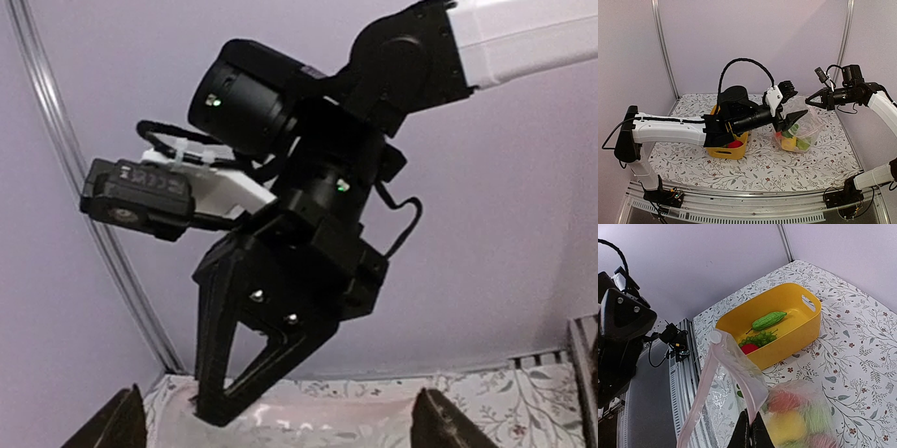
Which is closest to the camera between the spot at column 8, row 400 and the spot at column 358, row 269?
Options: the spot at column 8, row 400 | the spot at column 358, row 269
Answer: the spot at column 358, row 269
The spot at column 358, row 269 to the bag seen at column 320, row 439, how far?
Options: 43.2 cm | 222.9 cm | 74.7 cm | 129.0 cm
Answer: 43.2 cm
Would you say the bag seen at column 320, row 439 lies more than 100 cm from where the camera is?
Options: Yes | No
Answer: No
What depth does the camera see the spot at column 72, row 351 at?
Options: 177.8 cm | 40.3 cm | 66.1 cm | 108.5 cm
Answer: 66.1 cm
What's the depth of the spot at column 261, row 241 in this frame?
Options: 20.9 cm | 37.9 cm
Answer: 20.9 cm
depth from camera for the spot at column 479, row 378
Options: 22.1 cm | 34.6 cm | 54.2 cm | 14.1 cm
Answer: 54.2 cm
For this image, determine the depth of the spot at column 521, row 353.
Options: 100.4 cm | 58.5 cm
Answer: 58.5 cm
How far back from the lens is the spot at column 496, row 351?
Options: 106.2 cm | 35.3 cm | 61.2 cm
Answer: 61.2 cm
